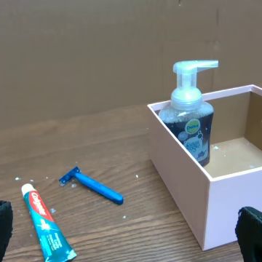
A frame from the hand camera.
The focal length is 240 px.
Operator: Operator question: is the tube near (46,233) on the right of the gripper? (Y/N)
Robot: N
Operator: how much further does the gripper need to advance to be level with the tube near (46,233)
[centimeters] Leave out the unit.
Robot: 12.9
